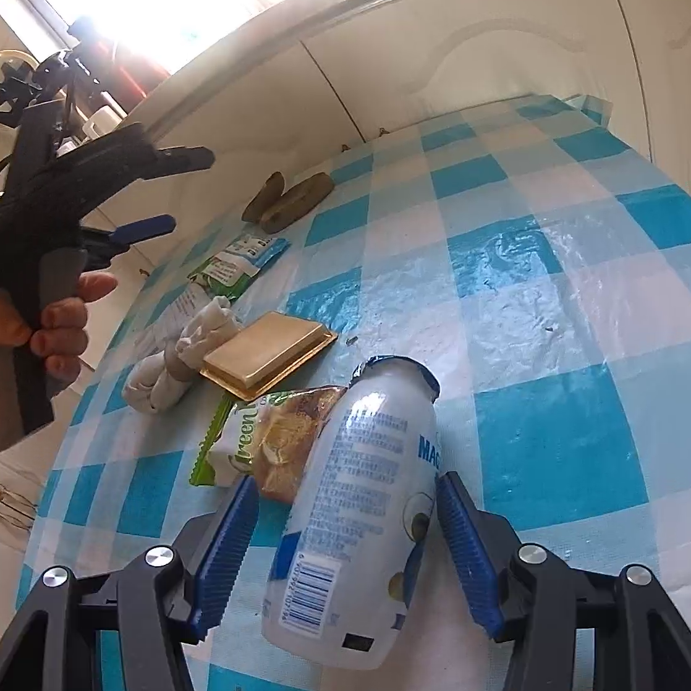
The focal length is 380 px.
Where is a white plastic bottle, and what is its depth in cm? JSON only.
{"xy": [361, 520], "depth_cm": 9.4}
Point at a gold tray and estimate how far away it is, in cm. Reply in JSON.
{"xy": [266, 350], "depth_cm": 19.7}
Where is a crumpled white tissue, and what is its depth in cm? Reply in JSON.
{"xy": [182, 359], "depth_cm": 22.3}
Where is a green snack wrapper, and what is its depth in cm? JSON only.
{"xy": [262, 445], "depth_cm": 15.7}
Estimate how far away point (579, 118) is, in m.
0.236
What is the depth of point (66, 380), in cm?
17.7
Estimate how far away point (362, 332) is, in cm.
19.7
